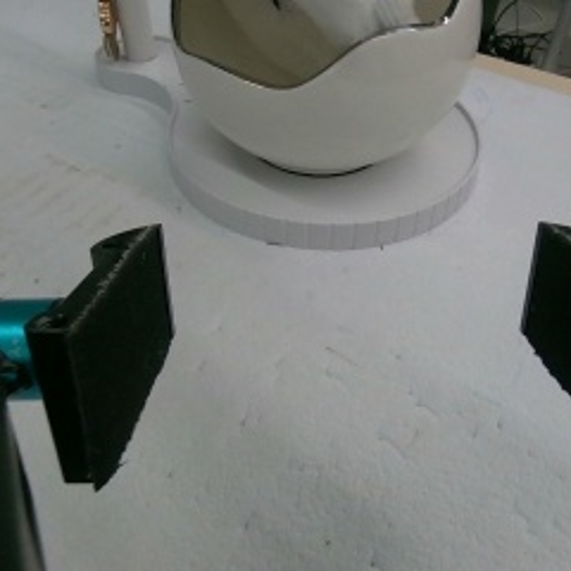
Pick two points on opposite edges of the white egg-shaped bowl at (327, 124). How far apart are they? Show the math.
Real span ~ 11.5 cm
Edge pixels: (186, 86), (462, 86)
Apparent span = 462 - 186 = 276 px
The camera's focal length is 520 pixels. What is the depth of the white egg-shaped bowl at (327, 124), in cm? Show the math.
Distance = focal length * real span / apparent span = 520 * 11.5 / 276 = 21.7 cm
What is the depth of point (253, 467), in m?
0.164
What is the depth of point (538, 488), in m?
0.162
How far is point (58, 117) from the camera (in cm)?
30.4
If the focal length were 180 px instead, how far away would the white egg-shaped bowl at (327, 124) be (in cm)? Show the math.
Distance = focal length * real span / apparent span = 180 * 11.5 / 276 = 7.5 cm
